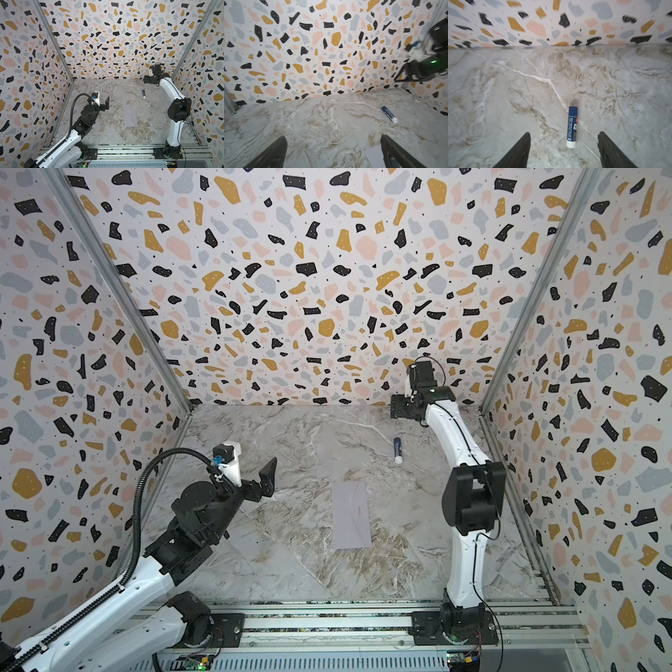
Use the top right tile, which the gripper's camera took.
Prompt: What is the depth value of the glue stick @ x=572, y=126 in cm? Leave out the unit.
Response: 25.2

Prompt: is the glue stick @ x=572, y=126 left of the jaws
Return a boolean.
Response: False

